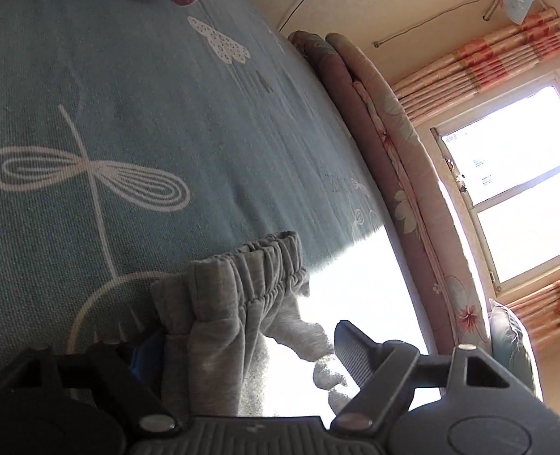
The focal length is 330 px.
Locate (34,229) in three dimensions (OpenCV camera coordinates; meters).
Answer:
(-0.099, 0.000, 0.109)

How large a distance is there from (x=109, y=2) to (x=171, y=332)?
0.878ft

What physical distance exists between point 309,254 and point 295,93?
36.5 cm

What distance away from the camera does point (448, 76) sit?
83.08 inches

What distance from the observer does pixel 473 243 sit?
2.270 metres

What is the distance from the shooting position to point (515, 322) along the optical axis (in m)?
0.915

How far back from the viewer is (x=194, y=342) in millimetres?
123

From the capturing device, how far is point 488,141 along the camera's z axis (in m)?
2.276

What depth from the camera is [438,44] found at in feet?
6.908

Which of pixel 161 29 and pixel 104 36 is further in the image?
pixel 161 29

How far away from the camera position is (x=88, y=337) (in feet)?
0.368

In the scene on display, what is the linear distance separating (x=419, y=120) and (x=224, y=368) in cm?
255.2

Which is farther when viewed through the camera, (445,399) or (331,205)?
(331,205)

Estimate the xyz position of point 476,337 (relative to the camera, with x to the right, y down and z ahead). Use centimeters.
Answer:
(62.3, 33.2, 87.2)

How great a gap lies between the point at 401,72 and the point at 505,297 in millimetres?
1929

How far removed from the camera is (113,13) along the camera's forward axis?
0.207 meters

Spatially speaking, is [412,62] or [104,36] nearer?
[104,36]

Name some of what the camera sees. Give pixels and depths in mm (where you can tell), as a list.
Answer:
- teal bedspread (35, 79): 129 mm
- bunched elastic waistband (245, 262): 161 mm
- curtained window (527, 195)
- bed (89, 92): 161 mm
